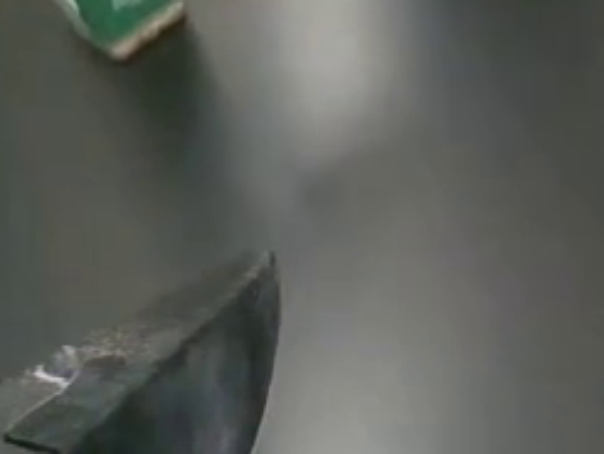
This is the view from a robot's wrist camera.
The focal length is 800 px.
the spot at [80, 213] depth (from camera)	0.35 m
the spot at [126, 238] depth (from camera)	0.34 m
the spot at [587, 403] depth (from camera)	0.27 m
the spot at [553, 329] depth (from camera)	0.28 m
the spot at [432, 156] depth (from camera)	0.33 m
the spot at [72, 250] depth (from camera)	0.34 m
